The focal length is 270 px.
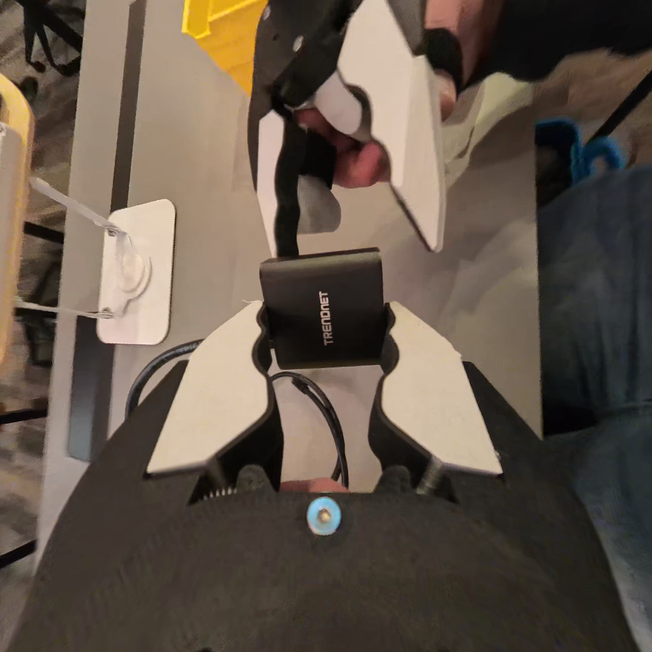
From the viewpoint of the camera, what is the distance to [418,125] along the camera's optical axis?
9.6cm

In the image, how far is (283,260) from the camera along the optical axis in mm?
117

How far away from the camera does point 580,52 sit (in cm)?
18.3

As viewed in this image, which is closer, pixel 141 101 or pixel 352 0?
pixel 352 0

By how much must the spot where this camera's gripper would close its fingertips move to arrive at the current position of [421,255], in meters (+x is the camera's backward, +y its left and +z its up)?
(-0.135, -0.097, 0.062)

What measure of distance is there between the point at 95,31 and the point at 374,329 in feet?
2.865

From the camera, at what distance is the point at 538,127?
2.016ft

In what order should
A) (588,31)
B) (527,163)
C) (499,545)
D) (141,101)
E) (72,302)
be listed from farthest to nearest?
1. (72,302)
2. (141,101)
3. (527,163)
4. (588,31)
5. (499,545)

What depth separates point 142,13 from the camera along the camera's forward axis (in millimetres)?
490

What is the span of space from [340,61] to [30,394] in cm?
269.5

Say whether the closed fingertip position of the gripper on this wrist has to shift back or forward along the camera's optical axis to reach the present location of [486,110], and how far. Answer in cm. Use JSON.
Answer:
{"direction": "forward", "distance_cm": 12.2}

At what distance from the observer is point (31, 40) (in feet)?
6.403

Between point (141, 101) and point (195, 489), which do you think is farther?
point (141, 101)

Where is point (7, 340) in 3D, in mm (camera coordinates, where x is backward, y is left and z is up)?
(-281, 327, -14)

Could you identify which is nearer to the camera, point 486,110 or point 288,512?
point 288,512

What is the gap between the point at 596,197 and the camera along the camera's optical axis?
0.905 feet

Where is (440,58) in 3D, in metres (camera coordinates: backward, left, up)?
(-0.118, -0.049, 0.115)

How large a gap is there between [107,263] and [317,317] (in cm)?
51.8

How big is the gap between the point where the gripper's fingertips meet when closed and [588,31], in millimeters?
237

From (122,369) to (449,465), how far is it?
52.5 centimetres

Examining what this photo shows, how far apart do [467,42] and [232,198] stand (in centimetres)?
30.5

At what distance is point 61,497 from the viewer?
483 mm

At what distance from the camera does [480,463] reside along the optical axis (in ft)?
0.200

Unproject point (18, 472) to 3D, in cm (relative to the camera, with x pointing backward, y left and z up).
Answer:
(-182.6, 205.3, -97.6)

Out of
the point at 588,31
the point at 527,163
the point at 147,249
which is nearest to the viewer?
the point at 588,31

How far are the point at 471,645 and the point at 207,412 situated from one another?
6.5cm

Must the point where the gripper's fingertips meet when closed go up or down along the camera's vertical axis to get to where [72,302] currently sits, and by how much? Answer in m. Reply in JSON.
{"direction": "up", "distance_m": 0.033}
